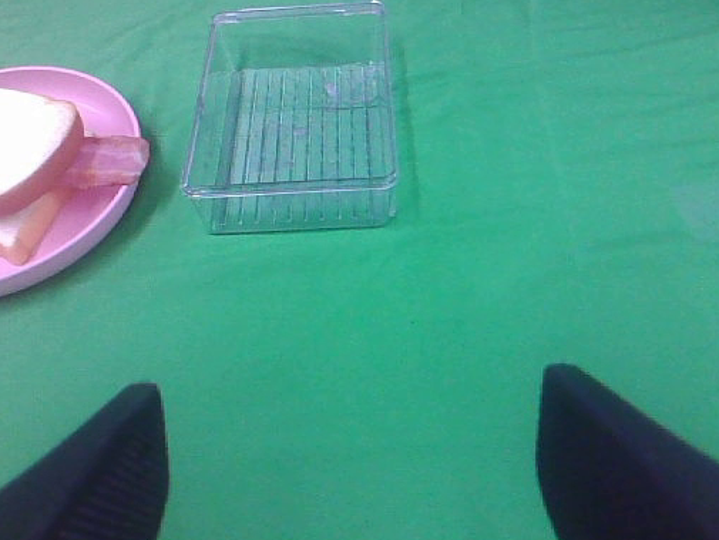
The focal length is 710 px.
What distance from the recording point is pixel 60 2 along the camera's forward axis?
630 millimetres

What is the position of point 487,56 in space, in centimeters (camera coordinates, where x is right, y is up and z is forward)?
(10.1, 16.9, 56.2)

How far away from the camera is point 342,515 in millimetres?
351

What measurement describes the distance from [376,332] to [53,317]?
195 mm

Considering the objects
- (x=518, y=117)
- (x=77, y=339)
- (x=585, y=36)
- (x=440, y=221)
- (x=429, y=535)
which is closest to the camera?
(x=429, y=535)

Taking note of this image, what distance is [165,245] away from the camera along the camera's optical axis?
0.457m

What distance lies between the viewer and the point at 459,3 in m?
0.607

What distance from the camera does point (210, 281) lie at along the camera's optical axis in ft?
1.441

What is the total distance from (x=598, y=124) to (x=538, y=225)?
108 mm

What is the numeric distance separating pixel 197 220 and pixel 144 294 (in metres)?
0.064

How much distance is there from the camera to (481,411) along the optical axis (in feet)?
1.248

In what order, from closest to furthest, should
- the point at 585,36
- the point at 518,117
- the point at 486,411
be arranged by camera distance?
1. the point at 486,411
2. the point at 518,117
3. the point at 585,36

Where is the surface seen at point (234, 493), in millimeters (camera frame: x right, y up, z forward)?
(-62, -111, 359)

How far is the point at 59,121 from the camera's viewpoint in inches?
17.82

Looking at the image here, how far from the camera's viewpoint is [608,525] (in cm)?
9.8

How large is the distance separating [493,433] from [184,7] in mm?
458

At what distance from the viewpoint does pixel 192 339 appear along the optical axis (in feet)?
1.357

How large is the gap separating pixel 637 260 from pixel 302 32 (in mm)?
318

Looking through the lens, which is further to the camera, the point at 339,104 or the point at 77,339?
the point at 339,104

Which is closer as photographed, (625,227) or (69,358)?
(69,358)

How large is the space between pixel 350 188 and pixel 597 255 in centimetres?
15.5

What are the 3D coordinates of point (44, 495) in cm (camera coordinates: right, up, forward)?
(-3.6, -2.6, 8.3)
